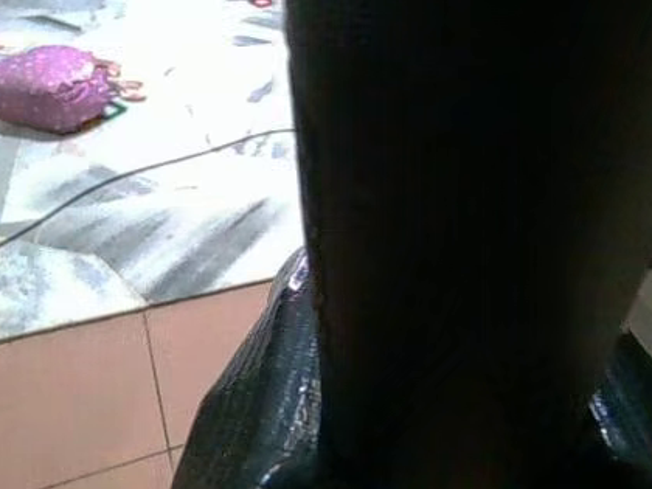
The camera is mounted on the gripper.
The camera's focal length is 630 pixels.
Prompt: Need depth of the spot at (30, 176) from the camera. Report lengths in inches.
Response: 54.1 in

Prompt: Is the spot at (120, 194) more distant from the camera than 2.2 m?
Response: nope

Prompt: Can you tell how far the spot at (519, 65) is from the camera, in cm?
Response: 5.1 cm

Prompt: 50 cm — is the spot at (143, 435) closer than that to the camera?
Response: nope

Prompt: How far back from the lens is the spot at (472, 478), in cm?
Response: 6.4 cm

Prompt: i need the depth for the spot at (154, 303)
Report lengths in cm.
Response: 112.3 cm

